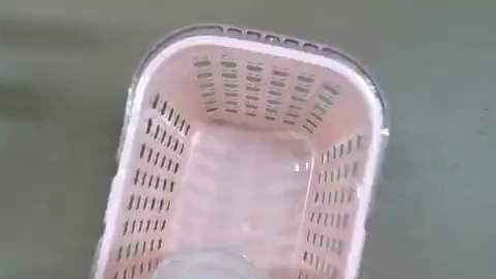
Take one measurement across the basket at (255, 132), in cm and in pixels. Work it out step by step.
Real size ≈ 19.2 cm
Edges: (112, 184), (364, 234)
Apparent size = √((364 − 112)² + (234 − 184)²) = 257 px
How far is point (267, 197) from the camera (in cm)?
46.1
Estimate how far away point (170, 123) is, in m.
0.38
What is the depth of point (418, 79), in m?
0.47
